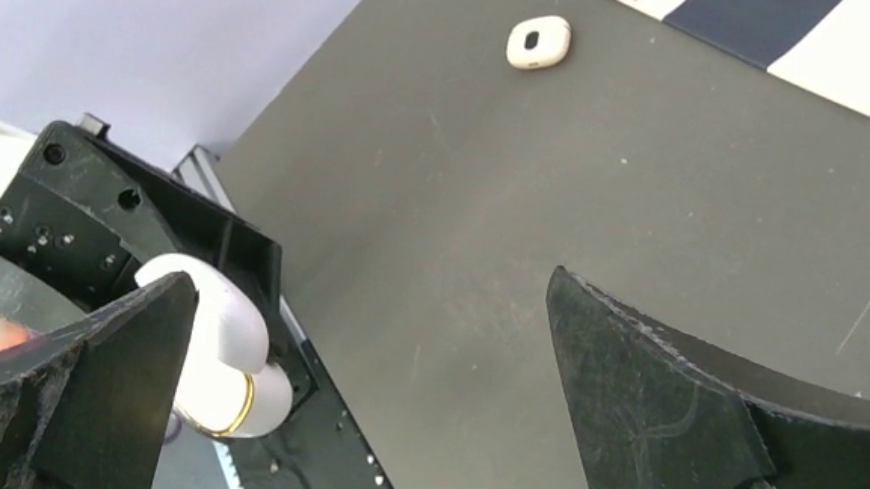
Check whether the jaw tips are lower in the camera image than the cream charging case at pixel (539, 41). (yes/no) Yes
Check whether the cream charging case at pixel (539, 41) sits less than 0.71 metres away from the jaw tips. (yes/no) Yes
